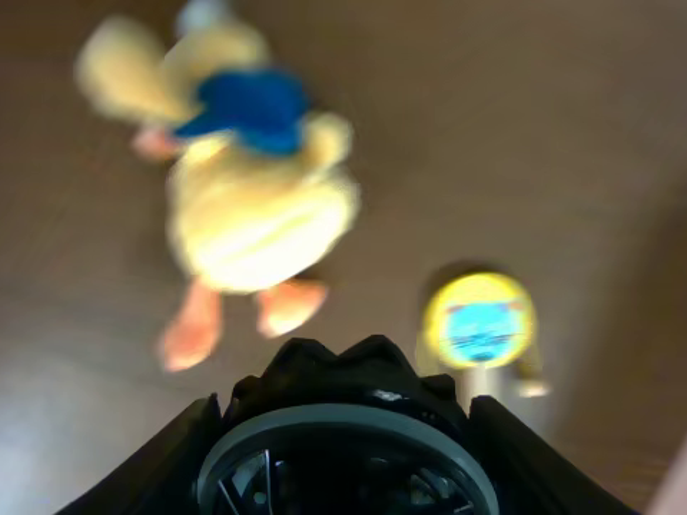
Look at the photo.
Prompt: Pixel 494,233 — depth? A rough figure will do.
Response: approximately 10 inches

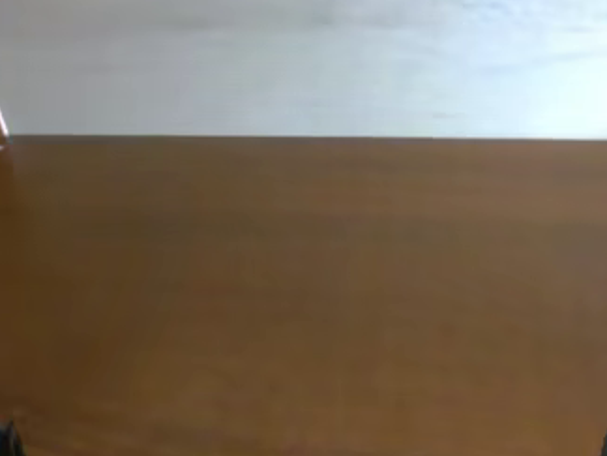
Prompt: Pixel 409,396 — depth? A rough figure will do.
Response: approximately 13 inches

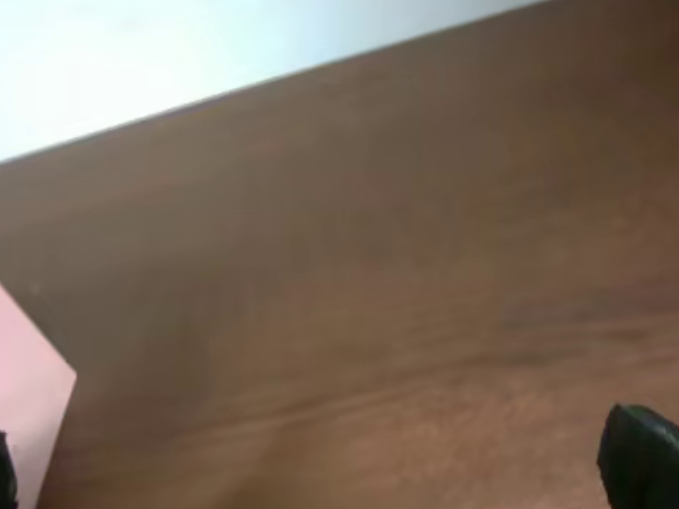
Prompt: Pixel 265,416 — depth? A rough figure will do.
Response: approximately 11 inches

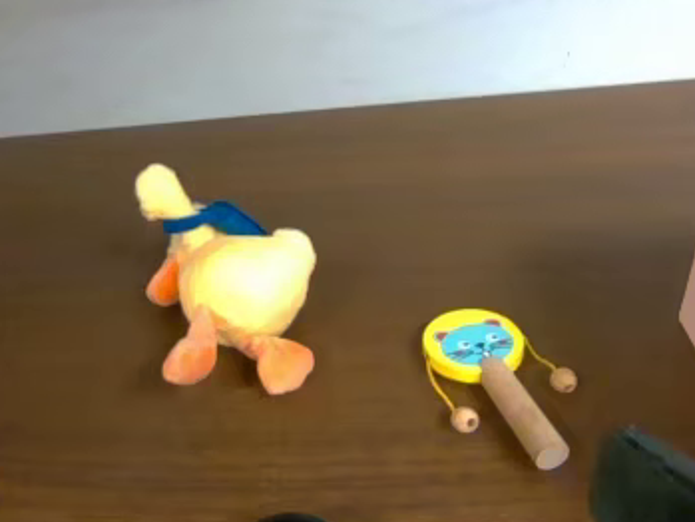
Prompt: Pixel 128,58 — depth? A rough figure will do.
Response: approximately 24 inches

